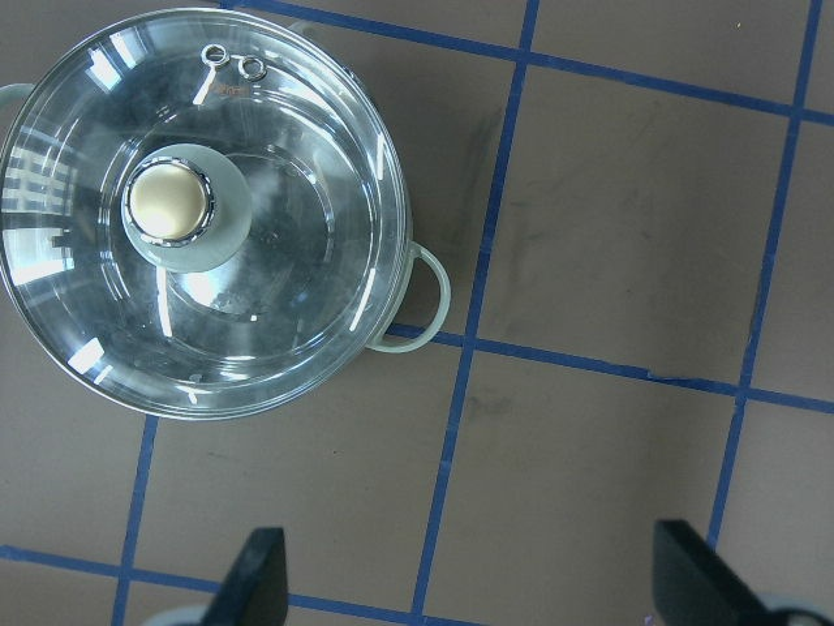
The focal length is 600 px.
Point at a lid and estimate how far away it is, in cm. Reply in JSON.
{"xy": [262, 288], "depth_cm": 44.0}
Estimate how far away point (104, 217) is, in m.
0.40
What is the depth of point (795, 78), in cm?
49.7
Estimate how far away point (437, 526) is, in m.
0.50
